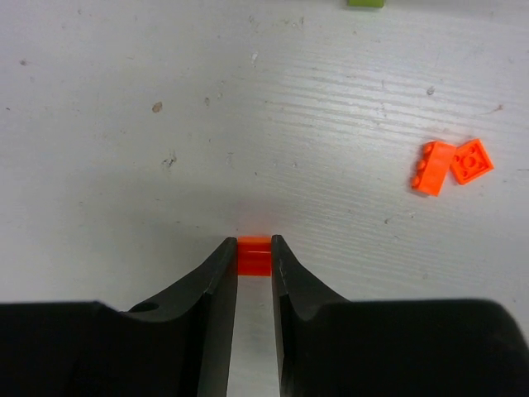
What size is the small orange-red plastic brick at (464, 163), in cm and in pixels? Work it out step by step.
Actual size: about 1.7 cm
Edges: (452, 170), (486, 152)
Size in the image = sqrt((486 - 452)^2 + (170 - 152)^2) = 38 px
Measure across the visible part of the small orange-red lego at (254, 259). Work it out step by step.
Actual size: about 1.8 cm
Edges: (254, 236), (254, 275)
Size in the image = 275 - 236 = 39 px
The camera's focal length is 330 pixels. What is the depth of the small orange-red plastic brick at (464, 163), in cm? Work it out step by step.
Distance from the camera = focal length * actual size / size in the image = 330 * 1.7 / 38 = 14.8 cm
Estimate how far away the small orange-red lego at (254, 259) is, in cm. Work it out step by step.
Distance from the camera = focal length * actual size / size in the image = 330 * 1.8 / 39 = 15.2 cm
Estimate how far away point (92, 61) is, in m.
0.157
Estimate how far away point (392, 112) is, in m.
0.152
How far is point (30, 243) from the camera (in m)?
0.168
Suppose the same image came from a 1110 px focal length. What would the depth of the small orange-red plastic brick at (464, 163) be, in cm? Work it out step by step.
Distance from the camera = focal length * actual size / size in the image = 1110 * 1.7 / 38 = 49.7 cm
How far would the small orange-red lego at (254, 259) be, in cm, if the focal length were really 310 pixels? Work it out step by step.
Distance from the camera = focal length * actual size / size in the image = 310 * 1.8 / 39 = 14.3 cm
